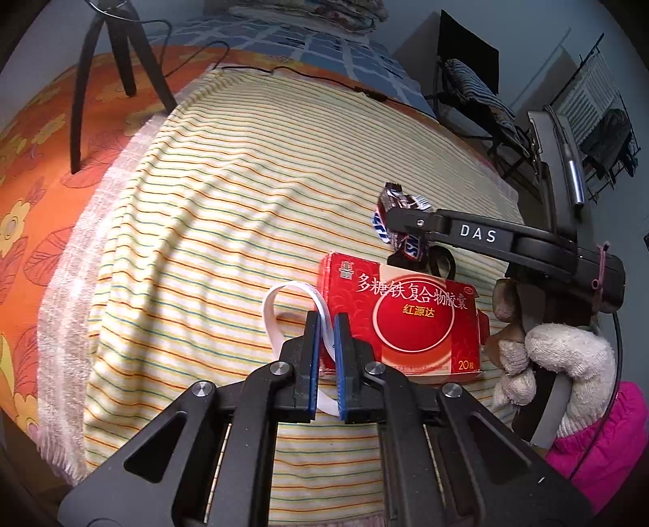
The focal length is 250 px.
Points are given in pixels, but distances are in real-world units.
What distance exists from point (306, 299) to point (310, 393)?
0.289 feet

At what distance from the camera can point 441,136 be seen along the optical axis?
1.177ft

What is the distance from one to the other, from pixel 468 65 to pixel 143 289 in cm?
169.4

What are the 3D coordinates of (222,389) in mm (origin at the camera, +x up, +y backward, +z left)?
(-43, -68, 33)

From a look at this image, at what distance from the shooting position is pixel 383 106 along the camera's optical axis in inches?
12.78

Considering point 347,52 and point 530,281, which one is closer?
point 530,281

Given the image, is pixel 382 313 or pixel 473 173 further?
pixel 473 173

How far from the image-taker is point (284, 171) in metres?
0.20

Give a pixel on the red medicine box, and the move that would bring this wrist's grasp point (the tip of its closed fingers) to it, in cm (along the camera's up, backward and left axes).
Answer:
(406, 320), offset (-0.7, -2.1, -5.2)

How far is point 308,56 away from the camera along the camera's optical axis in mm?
494

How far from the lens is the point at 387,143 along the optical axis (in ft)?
0.94

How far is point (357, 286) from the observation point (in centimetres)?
15.3

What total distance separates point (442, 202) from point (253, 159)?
21.4 cm

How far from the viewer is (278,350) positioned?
131 mm

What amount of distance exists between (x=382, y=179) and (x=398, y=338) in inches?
6.43

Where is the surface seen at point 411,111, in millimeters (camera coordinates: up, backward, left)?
(303, -438, -181)

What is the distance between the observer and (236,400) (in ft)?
0.21

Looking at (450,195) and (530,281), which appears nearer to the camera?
(530,281)
